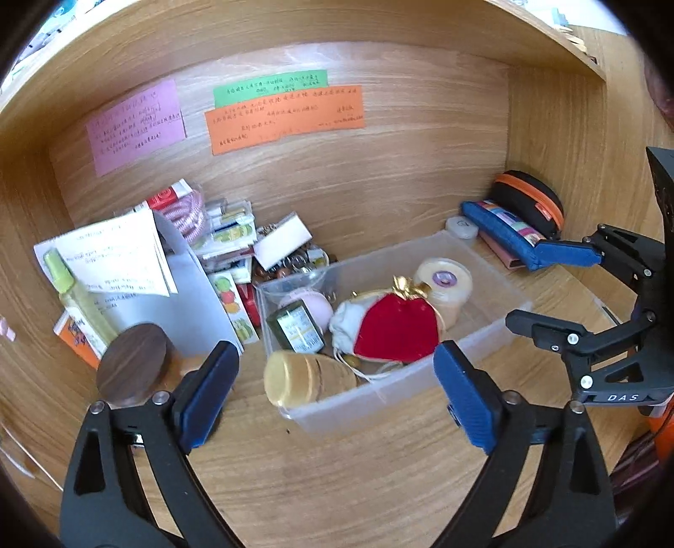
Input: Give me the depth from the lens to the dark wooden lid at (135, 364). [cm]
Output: 15.4
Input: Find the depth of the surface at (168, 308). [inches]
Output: 9.4
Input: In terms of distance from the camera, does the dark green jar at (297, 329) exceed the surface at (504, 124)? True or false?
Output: False.
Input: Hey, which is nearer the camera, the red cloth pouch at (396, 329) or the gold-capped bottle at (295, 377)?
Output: gold-capped bottle
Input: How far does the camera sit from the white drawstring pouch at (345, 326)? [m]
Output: 0.260
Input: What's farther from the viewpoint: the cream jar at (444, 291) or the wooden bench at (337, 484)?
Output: cream jar
